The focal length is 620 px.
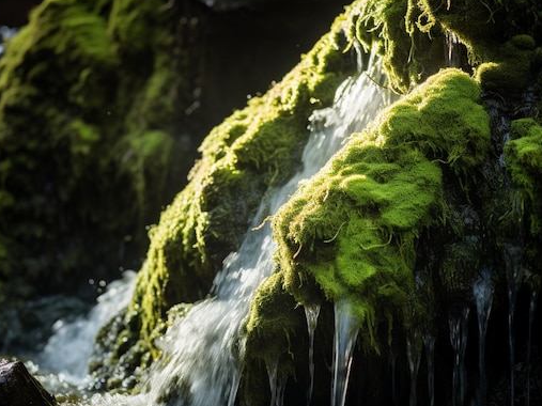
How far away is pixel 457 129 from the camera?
4.12 meters

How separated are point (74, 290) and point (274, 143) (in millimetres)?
5478

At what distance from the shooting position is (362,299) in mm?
3682

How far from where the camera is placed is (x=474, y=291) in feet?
12.6

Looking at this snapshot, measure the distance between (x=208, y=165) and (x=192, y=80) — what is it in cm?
409

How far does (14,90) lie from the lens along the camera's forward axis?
10812 millimetres

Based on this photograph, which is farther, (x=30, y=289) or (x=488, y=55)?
(x=30, y=289)

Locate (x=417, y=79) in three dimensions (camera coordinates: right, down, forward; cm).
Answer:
(113, -95, 477)

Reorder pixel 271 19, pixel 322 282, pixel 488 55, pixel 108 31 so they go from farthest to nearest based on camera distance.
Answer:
pixel 108 31 > pixel 271 19 > pixel 488 55 > pixel 322 282

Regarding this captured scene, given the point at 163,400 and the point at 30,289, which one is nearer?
the point at 163,400

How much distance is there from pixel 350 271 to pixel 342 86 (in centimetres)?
253

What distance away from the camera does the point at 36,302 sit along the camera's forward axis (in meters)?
9.65

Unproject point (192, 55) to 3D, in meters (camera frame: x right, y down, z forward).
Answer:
(-1.25, -2.37, 9.90)

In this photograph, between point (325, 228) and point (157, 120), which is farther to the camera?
point (157, 120)

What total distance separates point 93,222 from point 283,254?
6.79m

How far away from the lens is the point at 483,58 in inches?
176

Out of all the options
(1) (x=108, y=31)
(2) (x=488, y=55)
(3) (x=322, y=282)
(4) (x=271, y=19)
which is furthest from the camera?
(1) (x=108, y=31)

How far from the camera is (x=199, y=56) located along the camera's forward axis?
32.2 ft

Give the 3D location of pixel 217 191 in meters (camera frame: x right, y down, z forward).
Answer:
(-0.50, -0.11, 5.81)

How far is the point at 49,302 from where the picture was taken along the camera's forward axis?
967cm

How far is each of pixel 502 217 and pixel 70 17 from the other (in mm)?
9592

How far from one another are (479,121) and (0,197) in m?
8.43

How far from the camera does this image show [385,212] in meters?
3.90
